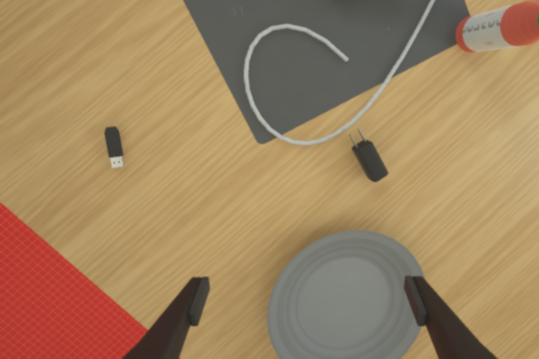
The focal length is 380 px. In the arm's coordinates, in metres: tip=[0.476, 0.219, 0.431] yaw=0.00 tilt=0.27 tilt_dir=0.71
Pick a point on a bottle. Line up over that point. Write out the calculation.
Bottle: pixel (514, 25)
Spot straight below the gripper: (246, 141)
Offset right in the image ≈ 0.273 m
Offset up in the image ≈ 0.122 m
Image right, in the arm's axes = (cos(yaw), sin(yaw)) = (cos(0.00), sin(0.00)) = (1.000, 0.000)
Image up, in the arm's axes = (-sin(yaw), cos(yaw)) = (0.000, 1.000)
Move = offset right × image right + offset up × image up = 0.273 × (1.000, 0.000) + 0.122 × (0.000, 1.000) = (0.273, 0.122) m
Goal = tip + move = (0.476, 0.219) + (0.273, 0.122) = (0.749, 0.341) m
Length of the move = √(0.273² + 0.122²) = 0.299 m
Lined up to begin with (within 0.02 m)? 0.299 ≥ 0.02, so no
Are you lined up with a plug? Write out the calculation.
Plug: pixel (369, 159)
Spot straight below the gripper: (246, 141)
Offset right in the image ≈ 0.146 m
Offset up in the image ≈ -0.024 m
Image right, in the arm's axes = (cos(yaw), sin(yaw)) = (cos(0.00), sin(0.00)) = (1.000, 0.000)
Image up, in the arm's axes = (-sin(yaw), cos(yaw)) = (0.000, 1.000)
Move = offset right × image right + offset up × image up = 0.146 × (1.000, 0.000) + (-0.024) × (0.000, 1.000) = (0.146, -0.024) m
Goal = tip + move = (0.476, 0.219) + (0.146, -0.024) = (0.622, 0.195) m
Length of the move = √(0.146² + (-0.024)²) = 0.148 m
Lined up (within 0.02 m)? 0.148 ≥ 0.02, so no
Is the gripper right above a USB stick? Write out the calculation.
USB stick: pixel (114, 146)
Spot straight below the gripper: (246, 141)
Offset right in the image ≈ -0.148 m
Offset up in the image ≈ 0.003 m
Image right, in the arm's axes = (cos(yaw), sin(yaw)) = (cos(0.00), sin(0.00)) = (1.000, 0.000)
Image up, in the arm's axes = (-sin(yaw), cos(yaw)) = (0.000, 1.000)
Move = offset right × image right + offset up × image up = -0.148 × (1.000, 0.000) + 0.003 × (0.000, 1.000) = (-0.148, 0.003) m
Goal = tip + move = (0.476, 0.219) + (-0.148, 0.003) = (0.328, 0.222) m
Length of the move = √((-0.148)² + 0.003²) = 0.148 m
Lined up (within 0.02 m)? 0.148 ≥ 0.02, so no
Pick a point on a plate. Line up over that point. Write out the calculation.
Plate: pixel (345, 300)
Spot straight below the gripper: (246, 141)
Offset right in the image ≈ 0.123 m
Offset up in the image ≈ -0.221 m
Image right, in the arm's axes = (cos(yaw), sin(yaw)) = (cos(0.00), sin(0.00)) = (1.000, 0.000)
Image up, in the arm's axes = (-sin(yaw), cos(yaw)) = (0.000, 1.000)
Move = offset right × image right + offset up × image up = 0.123 × (1.000, 0.000) + (-0.221) × (0.000, 1.000) = (0.123, -0.221) m
Goal = tip + move = (0.476, 0.219) + (0.123, -0.221) = (0.599, -0.002) m
Length of the move = √(0.123² + (-0.221)²) = 0.253 m
Lined up to begin with (within 0.02 m)? 0.253 ≥ 0.02, so no
